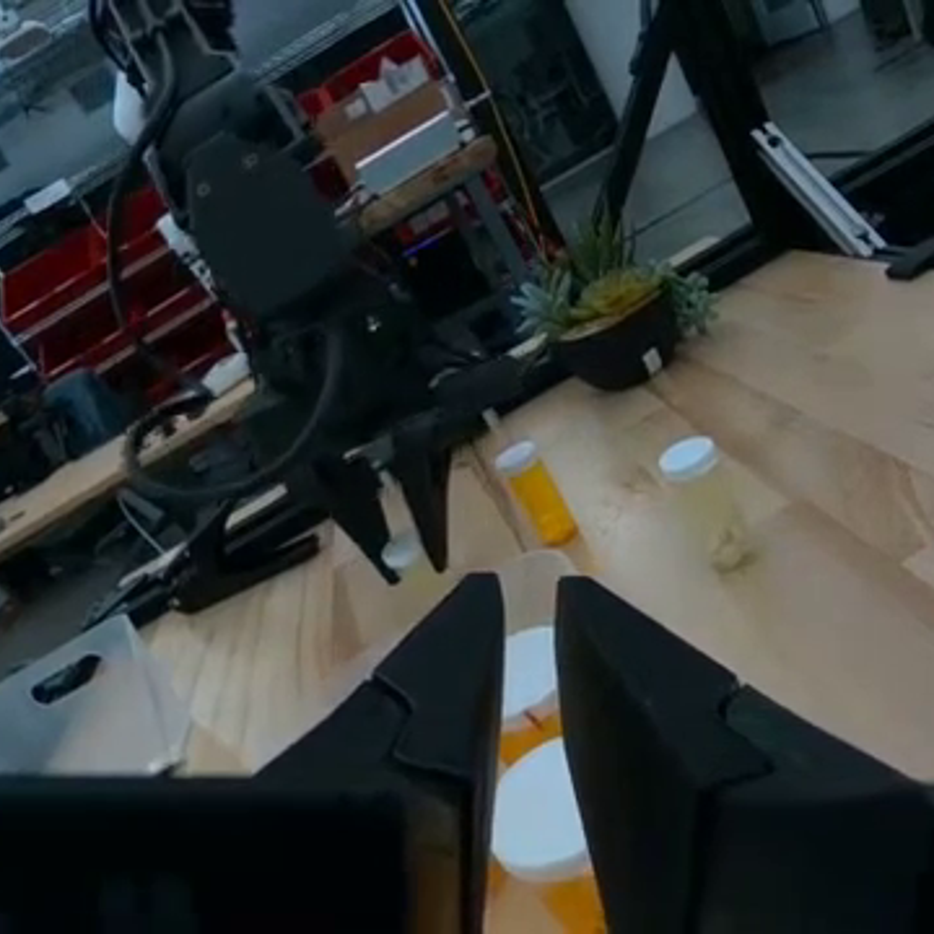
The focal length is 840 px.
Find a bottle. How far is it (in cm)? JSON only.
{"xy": [520, 465], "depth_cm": 49.0}
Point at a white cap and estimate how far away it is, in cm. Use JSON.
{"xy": [538, 828], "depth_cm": 22.6}
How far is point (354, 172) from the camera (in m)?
2.442
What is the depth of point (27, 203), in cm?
402.6
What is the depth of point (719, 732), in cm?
6.5
